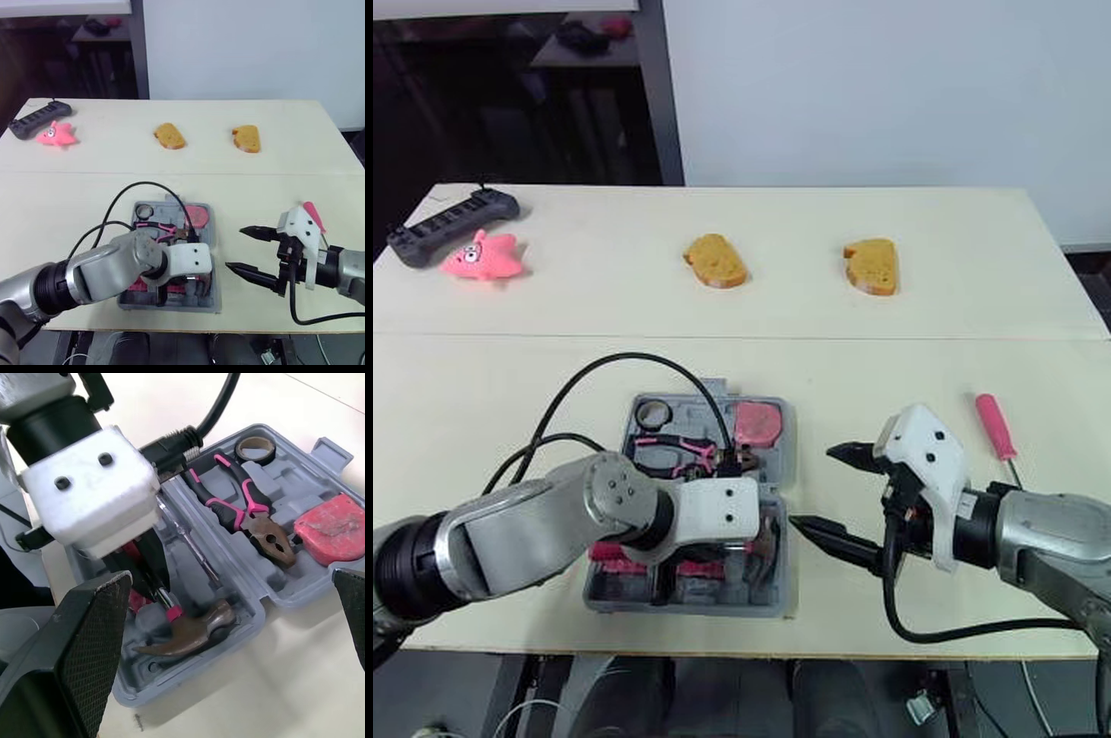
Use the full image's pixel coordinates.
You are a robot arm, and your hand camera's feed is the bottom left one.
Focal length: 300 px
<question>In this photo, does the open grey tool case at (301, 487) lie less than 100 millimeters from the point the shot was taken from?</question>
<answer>No.</answer>
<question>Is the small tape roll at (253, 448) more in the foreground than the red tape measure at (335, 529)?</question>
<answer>No.</answer>
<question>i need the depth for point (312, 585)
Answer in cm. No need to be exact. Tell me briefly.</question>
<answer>Measured from the camera, point (312, 585) is 21 centimeters away.</answer>
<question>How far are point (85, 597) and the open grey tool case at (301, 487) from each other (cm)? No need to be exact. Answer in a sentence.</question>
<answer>In the real scene, point (85, 597) and the open grey tool case at (301, 487) are separated by 25 centimeters, point to point.</answer>
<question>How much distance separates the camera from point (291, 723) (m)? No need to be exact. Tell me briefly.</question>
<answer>The distance from the camera to point (291, 723) is 0.18 meters.</answer>
